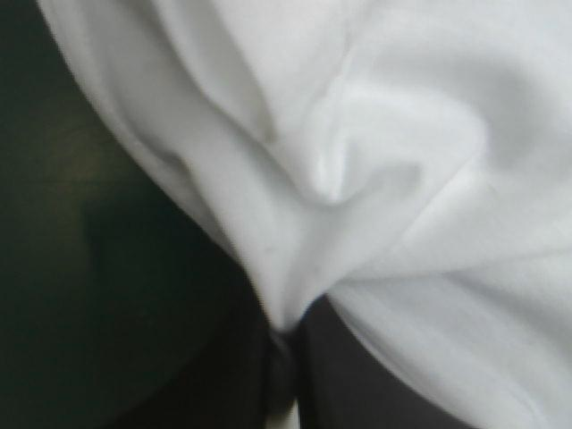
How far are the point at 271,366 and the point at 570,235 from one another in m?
0.073

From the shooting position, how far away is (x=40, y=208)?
0.318 ft

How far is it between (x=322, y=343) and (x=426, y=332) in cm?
3.8

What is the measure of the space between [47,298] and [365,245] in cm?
7.5

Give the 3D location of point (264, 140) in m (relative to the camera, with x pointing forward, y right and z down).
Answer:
(0.095, -0.004, -0.011)

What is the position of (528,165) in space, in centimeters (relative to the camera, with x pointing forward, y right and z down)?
(9.9, 5.4, -0.6)

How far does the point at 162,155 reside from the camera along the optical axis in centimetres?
9.4

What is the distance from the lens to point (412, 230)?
9.9 centimetres

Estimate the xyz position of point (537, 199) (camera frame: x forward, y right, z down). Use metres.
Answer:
(0.099, 0.057, 0.002)

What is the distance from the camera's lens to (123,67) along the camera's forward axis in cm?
9.0

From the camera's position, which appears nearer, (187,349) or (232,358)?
(232,358)

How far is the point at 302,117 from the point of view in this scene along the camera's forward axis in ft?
0.305

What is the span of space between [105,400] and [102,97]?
0.252 feet

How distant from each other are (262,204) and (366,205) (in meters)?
0.023

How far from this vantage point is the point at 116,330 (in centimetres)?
10.9

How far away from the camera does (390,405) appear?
0.064 metres

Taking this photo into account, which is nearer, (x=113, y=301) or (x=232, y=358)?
(x=232, y=358)

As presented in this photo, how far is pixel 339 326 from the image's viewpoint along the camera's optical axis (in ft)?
0.293

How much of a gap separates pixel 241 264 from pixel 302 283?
1.4cm

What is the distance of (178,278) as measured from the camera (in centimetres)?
10.3
